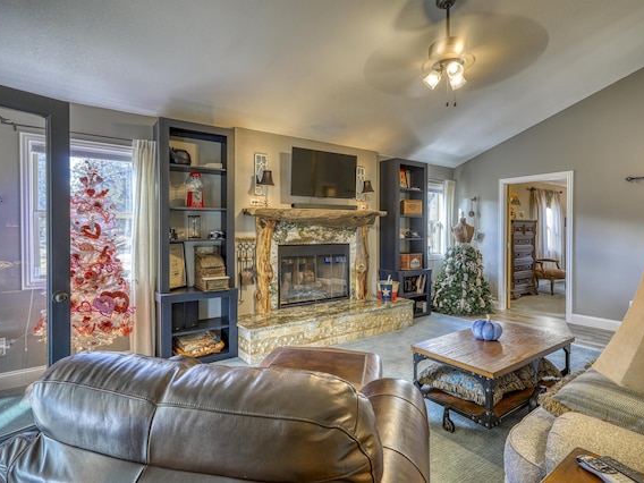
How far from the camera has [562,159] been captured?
16.3ft

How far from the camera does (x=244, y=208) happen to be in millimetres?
3763

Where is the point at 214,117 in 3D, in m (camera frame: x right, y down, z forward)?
(-1.14, -1.31, 3.47)

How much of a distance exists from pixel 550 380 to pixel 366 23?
3.10 metres

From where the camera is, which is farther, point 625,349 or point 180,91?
point 180,91

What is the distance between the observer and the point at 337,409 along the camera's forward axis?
67 centimetres

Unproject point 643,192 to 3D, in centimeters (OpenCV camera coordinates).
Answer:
(401, -62, 431)

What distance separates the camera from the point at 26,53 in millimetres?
2276

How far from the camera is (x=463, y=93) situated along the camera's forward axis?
402 centimetres

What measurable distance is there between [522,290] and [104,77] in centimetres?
753

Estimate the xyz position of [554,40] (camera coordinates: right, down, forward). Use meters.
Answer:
(2.31, -2.00, 3.39)

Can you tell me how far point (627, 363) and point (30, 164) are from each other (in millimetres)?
3273

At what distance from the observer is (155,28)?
7.65ft

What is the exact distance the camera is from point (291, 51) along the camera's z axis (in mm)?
2824

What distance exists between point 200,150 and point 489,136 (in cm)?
440

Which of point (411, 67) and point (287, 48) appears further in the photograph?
point (411, 67)

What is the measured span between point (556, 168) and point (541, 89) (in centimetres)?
131

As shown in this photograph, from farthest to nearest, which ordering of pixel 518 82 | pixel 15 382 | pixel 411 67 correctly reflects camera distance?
pixel 518 82 → pixel 411 67 → pixel 15 382

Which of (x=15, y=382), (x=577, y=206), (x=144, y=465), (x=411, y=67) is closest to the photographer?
(x=144, y=465)

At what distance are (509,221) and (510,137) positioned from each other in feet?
4.48

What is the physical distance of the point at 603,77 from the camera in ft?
14.2

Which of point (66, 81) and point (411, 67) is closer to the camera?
point (66, 81)

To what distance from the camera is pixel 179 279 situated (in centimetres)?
331
